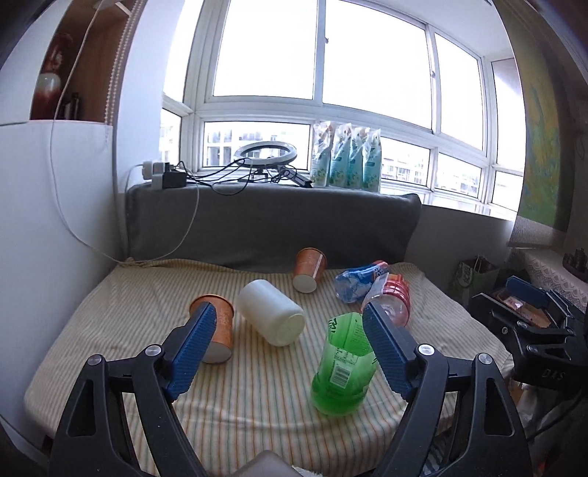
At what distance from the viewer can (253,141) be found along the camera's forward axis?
121.8cm

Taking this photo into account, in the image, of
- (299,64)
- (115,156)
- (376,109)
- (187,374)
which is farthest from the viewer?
(376,109)

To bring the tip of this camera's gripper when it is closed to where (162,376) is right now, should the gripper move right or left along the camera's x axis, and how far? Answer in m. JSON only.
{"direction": "left", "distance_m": 0.048}

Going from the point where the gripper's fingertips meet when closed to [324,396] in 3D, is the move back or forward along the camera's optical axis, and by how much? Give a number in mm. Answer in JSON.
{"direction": "forward", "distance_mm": 64}

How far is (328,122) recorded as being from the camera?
0.649 metres

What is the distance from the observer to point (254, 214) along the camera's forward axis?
1.762ft

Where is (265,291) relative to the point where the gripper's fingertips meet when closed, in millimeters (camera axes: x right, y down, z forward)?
(-37, 36, 204)

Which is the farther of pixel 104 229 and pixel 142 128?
pixel 142 128

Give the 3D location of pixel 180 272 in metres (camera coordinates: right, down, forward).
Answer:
(-0.259, 0.066, 0.488)

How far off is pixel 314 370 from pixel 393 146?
1.444 meters

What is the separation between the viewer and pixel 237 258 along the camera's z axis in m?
0.561

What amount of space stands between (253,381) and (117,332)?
245mm

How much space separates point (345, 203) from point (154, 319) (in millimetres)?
503

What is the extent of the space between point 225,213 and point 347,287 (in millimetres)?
325

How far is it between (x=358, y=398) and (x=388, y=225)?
49.8 centimetres

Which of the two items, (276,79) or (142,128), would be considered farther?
(276,79)

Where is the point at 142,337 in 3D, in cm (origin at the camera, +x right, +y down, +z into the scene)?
(-23.8, 15.0, 28.4)

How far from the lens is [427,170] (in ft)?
4.425

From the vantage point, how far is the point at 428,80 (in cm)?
109.9

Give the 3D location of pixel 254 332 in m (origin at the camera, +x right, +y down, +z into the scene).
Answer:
(-0.057, 0.142, 0.339)

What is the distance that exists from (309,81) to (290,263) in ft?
3.692

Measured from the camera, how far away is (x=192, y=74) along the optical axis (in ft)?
3.033

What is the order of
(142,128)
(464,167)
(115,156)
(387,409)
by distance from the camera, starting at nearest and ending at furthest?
(387,409), (115,156), (142,128), (464,167)

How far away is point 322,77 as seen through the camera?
106.4 cm

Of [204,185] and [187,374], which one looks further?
[204,185]

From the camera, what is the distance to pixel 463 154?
4.193 ft

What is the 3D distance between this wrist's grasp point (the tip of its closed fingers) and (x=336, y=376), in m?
0.111
